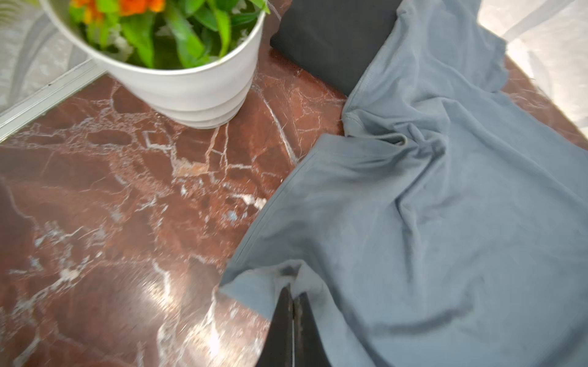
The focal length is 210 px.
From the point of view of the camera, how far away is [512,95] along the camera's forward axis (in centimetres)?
34.6

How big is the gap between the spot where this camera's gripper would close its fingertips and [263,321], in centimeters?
14.4

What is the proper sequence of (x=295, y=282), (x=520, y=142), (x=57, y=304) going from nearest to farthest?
(x=295, y=282) → (x=57, y=304) → (x=520, y=142)

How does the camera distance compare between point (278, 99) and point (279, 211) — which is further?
point (278, 99)

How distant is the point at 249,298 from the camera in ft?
0.65

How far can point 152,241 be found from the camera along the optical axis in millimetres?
203

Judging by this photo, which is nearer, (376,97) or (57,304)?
(57,304)

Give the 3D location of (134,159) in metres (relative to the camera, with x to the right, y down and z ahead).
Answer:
(-0.164, -0.023, 0.213)

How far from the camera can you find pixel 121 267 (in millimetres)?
194

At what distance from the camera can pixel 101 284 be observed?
7.43 inches

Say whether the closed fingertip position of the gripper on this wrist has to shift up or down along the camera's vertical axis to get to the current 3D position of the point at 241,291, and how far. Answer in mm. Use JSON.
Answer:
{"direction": "down", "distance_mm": 47}

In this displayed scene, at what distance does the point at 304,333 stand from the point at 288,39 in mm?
280

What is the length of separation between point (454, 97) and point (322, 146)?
23.1 centimetres

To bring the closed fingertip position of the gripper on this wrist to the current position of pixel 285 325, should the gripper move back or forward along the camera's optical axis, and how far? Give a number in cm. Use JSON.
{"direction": "back", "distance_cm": 2.4}

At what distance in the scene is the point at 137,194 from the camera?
0.21m

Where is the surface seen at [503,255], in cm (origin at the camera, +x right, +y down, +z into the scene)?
(29.2, 9.5, 28.4)

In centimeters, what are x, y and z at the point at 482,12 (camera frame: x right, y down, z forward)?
(34.5, -29.1, 37.4)

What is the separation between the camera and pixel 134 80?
0.13 metres

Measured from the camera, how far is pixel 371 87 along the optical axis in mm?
260

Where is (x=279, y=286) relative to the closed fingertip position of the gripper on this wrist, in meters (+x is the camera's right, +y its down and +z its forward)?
(-0.009, 0.023, 0.061)

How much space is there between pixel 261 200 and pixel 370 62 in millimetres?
216

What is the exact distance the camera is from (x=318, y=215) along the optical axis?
240mm

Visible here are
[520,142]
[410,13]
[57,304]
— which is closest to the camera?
[57,304]

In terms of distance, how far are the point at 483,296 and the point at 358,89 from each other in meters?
0.30

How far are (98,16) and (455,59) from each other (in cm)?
40.0

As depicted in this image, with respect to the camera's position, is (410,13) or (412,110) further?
(410,13)

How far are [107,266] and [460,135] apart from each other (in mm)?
461
